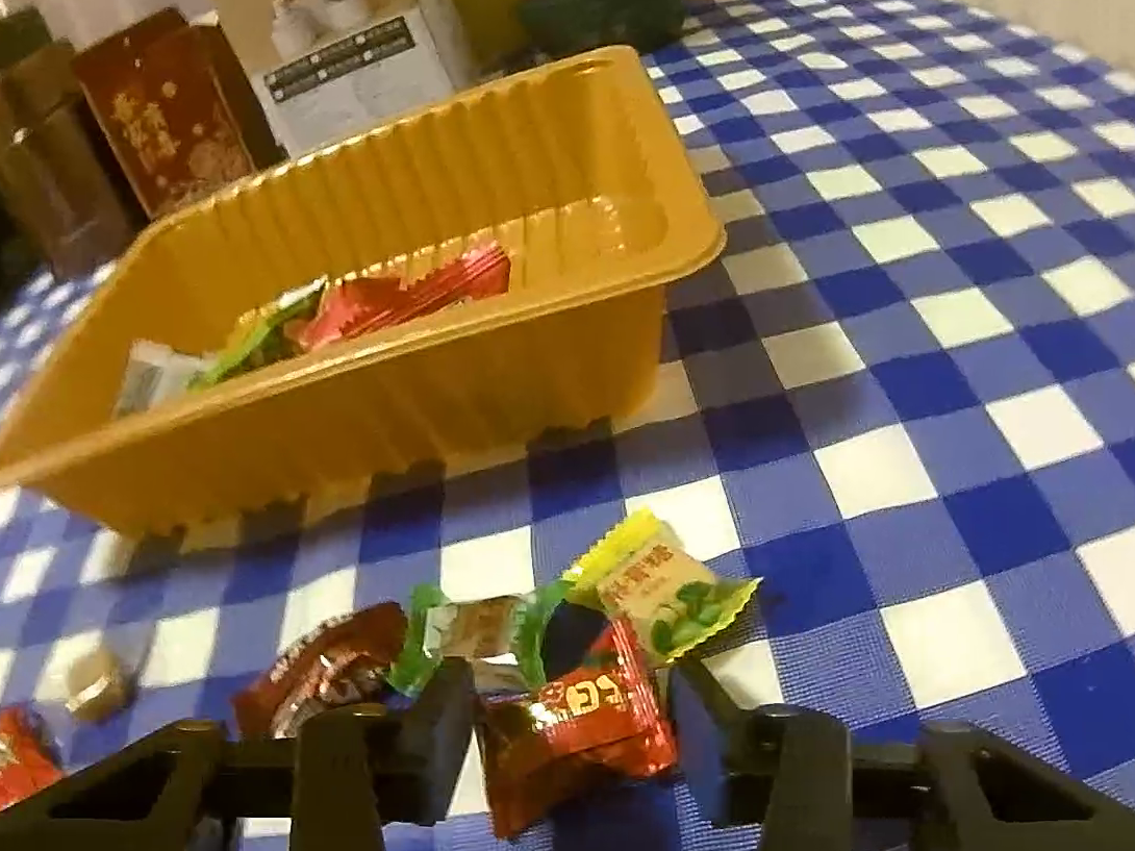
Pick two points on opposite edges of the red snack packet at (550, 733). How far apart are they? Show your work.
Physical size ≈ 3.2 cm
Endpoints: (484, 763), (654, 689)
Size in the image = √((654 − 484)² + (763 − 689)²) = 185 px
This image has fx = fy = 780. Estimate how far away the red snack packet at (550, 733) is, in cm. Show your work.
Distance from the camera = focal length × physical size ÷ size in the image = 780 × 3.2 ÷ 185 = 13.5 cm
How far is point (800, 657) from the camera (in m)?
0.170
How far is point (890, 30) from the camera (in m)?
0.448
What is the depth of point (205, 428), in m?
0.218
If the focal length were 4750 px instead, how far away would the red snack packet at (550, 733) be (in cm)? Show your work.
Distance from the camera = focal length × physical size ÷ size in the image = 4750 × 3.2 ÷ 185 = 82.2 cm
